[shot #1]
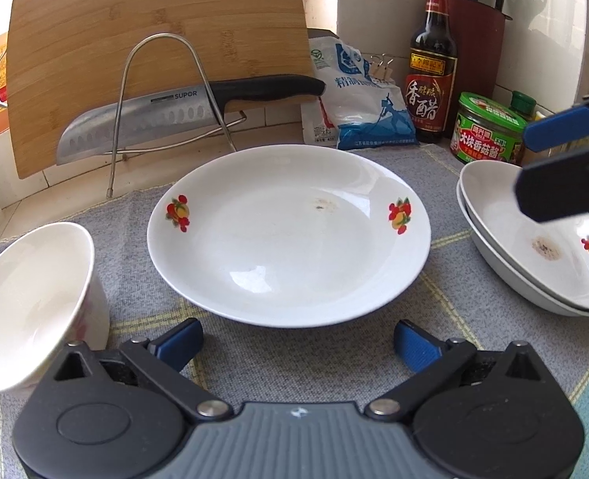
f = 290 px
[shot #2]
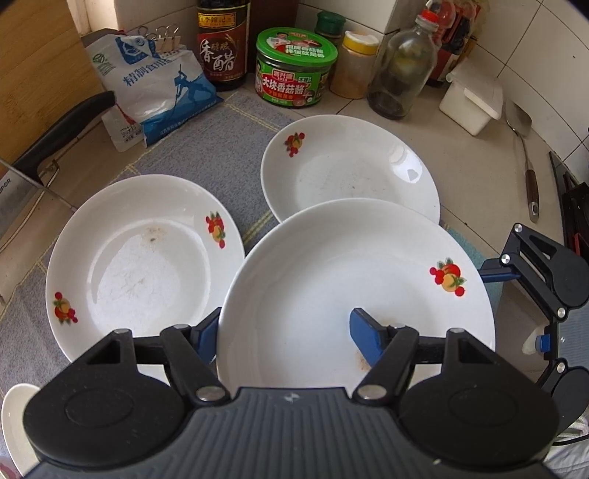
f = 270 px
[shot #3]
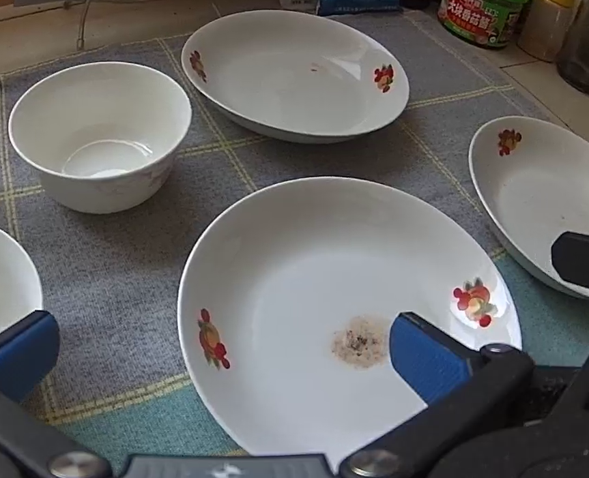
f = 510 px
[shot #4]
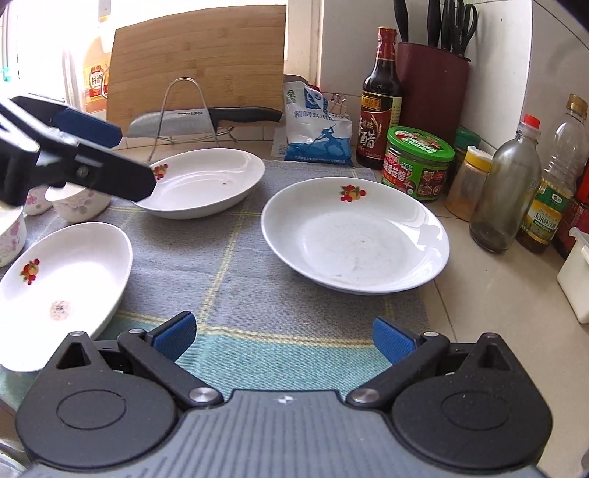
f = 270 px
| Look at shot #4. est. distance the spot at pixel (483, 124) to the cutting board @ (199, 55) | 19.7 inches |
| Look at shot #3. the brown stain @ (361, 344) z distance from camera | 10.7 inches |
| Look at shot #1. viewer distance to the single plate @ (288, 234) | 8.2 inches |
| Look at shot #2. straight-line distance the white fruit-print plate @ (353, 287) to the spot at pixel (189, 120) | 10.9 inches |
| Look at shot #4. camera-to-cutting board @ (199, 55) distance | 15.3 inches |
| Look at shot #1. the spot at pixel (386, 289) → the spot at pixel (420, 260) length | 1.0 inches |
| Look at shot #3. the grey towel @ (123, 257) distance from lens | 11.2 inches |
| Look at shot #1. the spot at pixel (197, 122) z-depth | 10.8 inches |
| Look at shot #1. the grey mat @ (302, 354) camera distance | 5.6 inches |
